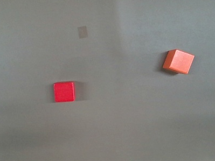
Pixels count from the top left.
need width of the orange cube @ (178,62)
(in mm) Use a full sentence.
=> A grasp on the orange cube @ (178,62) requires a jaw opening of about 65 mm.
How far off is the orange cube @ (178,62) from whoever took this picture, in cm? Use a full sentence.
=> The orange cube @ (178,62) has a depth from the camera of 51.5 cm.
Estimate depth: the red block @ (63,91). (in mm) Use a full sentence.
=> The range from the camera to the red block @ (63,91) is 528 mm.
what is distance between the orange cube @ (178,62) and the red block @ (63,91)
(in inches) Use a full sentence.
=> The distance of the orange cube @ (178,62) from the red block @ (63,91) is about 11.6 in.
